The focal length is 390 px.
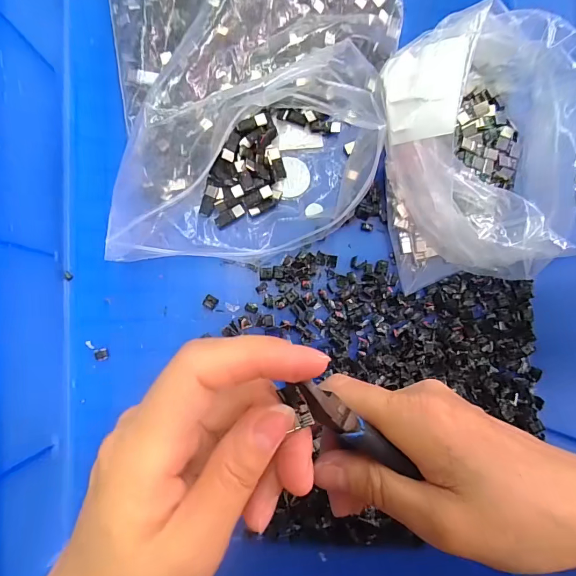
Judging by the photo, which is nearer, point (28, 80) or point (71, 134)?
point (28, 80)

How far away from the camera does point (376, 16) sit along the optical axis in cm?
27.0

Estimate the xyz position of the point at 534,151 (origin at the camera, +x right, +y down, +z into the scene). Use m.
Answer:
(0.160, -0.088, 0.254)

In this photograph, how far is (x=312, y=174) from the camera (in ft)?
0.928

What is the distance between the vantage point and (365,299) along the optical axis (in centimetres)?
27.7

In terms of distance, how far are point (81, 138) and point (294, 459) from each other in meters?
0.255

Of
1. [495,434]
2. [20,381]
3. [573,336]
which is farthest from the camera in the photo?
[573,336]

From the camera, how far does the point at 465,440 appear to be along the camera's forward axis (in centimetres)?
14.8

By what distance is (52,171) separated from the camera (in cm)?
26.5

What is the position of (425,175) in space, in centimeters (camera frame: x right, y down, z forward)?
(7.9, -6.4, 22.5)

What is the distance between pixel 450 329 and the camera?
27.7cm

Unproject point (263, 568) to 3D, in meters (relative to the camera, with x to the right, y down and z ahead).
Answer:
(-0.015, 0.173, 0.233)

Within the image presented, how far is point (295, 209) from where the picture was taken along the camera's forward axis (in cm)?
28.1

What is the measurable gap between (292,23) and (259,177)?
99 millimetres

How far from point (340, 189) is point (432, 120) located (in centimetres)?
8.1

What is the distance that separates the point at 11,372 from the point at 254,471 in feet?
0.550

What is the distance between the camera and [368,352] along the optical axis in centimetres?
27.6

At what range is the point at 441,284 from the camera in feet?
0.919

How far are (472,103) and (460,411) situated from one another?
219 mm

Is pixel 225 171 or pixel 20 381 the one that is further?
pixel 225 171

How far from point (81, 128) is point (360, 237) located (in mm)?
206

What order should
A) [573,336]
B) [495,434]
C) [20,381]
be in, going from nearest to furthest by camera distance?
[495,434]
[20,381]
[573,336]

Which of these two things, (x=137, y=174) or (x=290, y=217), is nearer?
(x=137, y=174)
